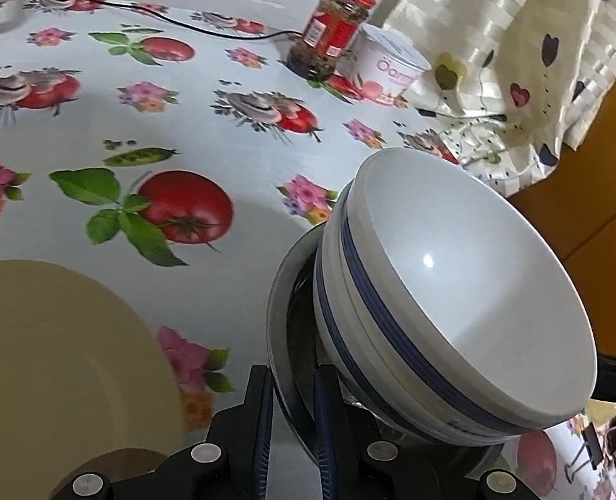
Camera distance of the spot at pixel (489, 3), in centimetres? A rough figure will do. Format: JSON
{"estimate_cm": 52}
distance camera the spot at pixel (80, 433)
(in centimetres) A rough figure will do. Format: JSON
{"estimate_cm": 12}
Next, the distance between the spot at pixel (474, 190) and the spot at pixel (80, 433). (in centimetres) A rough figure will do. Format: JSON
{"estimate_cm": 19}
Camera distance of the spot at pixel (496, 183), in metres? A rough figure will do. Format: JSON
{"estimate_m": 0.66}
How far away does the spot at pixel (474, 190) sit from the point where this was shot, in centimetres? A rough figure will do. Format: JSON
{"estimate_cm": 15}
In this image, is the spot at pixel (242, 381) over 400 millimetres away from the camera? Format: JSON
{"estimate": false}
